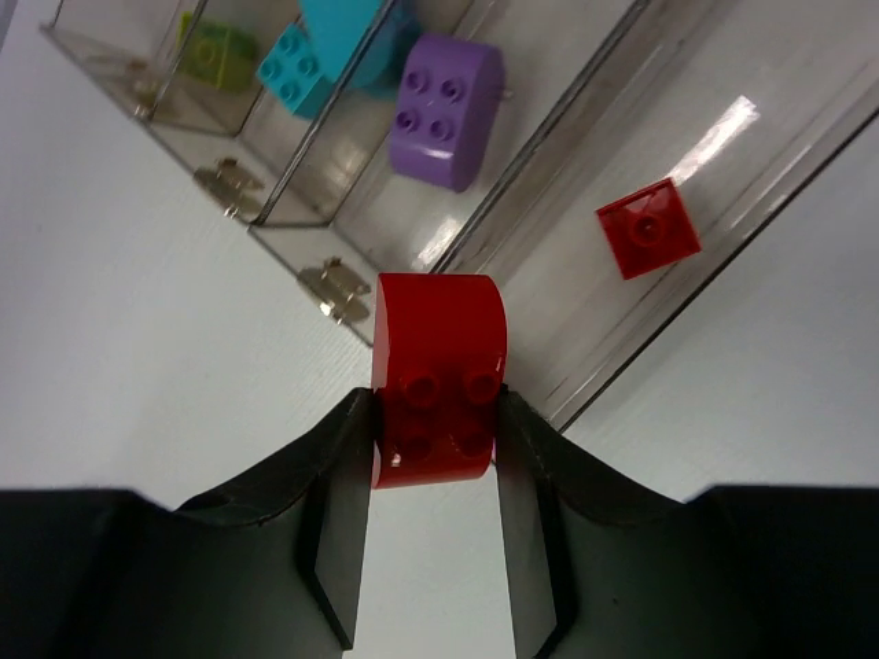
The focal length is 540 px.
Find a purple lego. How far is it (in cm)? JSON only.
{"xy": [453, 76], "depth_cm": 21.8}
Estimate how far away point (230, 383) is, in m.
0.34
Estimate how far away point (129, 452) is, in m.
0.39
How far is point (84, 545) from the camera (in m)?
0.04
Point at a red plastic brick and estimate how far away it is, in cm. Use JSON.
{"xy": [441, 323], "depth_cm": 13.8}
